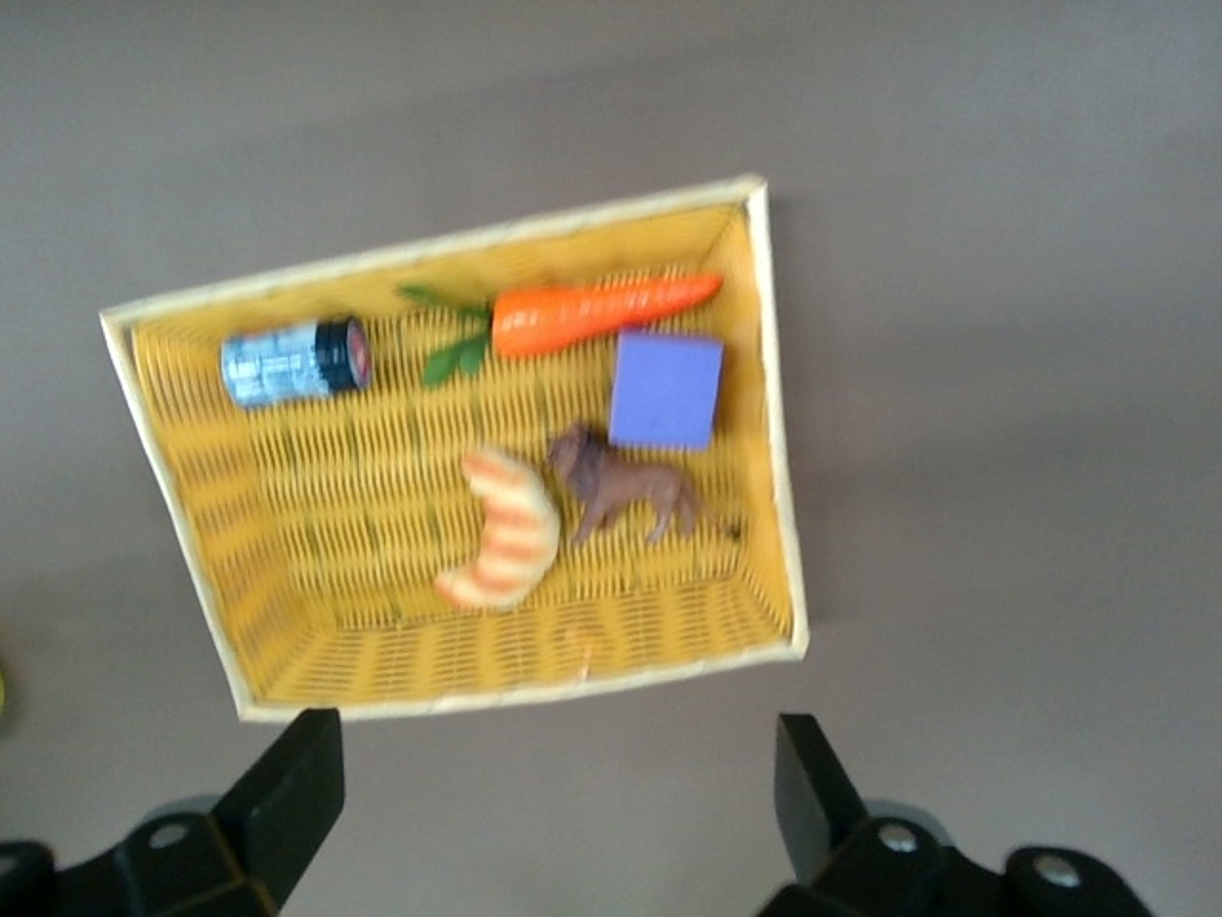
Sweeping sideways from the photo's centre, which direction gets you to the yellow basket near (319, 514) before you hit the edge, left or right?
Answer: left
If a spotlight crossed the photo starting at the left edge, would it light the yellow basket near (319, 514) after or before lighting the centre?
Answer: before
